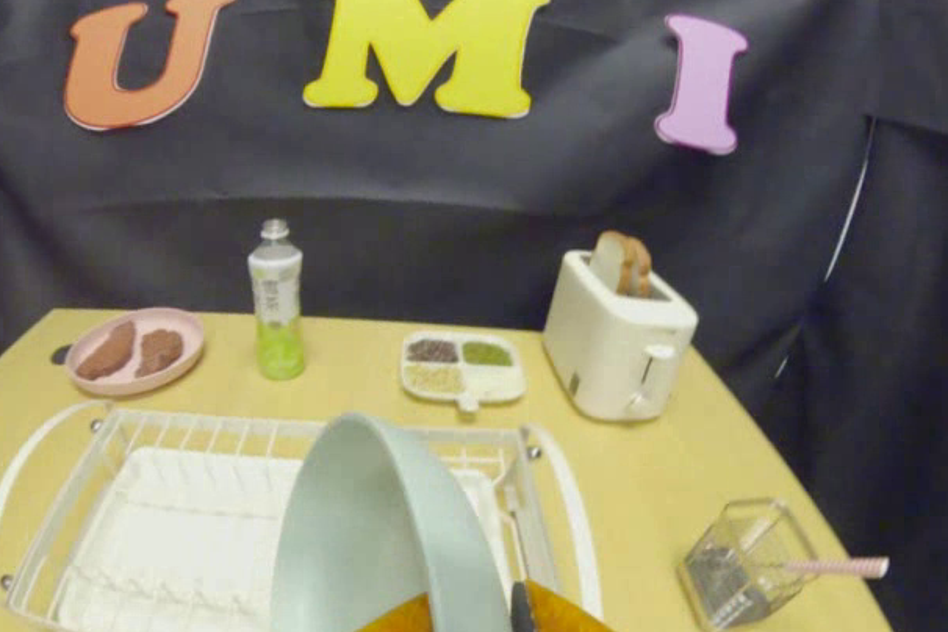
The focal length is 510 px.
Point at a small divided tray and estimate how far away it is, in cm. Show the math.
Pixel: (462, 368)
Edges: (399, 367), (525, 377)
Size in pixels = √((525 − 399)² + (377 − 367)²) = 126 px
Actual size ≈ 16.9 cm
Depth = focal length × actual size ÷ size in pixels = 510 × 16.9 ÷ 126 = 68.4 cm
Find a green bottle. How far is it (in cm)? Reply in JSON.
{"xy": [276, 304], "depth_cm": 55.9}
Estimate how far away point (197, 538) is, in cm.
36.4
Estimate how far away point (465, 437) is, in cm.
48.3
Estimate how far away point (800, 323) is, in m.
0.986
